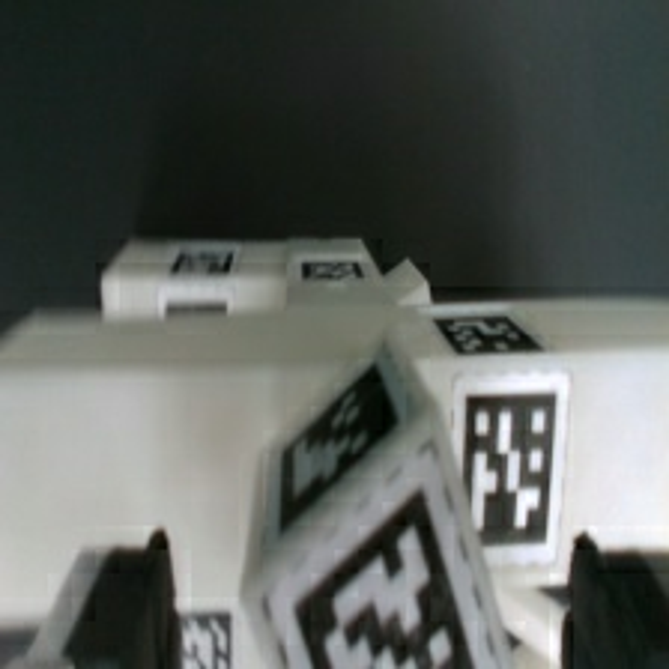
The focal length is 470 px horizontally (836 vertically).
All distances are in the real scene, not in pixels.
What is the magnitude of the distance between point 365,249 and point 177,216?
7.5cm

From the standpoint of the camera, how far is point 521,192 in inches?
7.77

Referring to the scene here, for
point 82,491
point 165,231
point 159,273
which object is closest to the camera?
point 82,491

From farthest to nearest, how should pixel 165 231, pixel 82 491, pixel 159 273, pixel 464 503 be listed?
1. pixel 165 231
2. pixel 159 273
3. pixel 82 491
4. pixel 464 503

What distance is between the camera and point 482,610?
7.0 centimetres

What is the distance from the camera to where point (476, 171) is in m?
0.19

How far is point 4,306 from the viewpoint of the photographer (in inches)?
7.25

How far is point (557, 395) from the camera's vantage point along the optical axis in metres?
0.10

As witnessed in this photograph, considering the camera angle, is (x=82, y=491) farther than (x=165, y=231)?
No

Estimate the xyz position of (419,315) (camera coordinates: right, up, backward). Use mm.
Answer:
(21, 2, -121)

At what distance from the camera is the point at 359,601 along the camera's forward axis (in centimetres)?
6.8

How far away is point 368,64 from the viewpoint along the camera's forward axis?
0.607 feet

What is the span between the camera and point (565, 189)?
19.9cm

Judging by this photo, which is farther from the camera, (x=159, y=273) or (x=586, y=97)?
(x=586, y=97)

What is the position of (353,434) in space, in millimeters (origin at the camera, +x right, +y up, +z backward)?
(2, -10, -77)

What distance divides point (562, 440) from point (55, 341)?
111mm

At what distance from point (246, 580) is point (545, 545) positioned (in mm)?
70

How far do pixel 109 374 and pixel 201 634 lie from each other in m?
0.11

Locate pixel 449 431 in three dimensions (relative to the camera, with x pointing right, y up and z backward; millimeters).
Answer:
(23, -12, -100)

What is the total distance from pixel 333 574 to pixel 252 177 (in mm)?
135

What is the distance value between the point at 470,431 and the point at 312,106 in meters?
0.11

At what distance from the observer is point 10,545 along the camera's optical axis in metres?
0.09
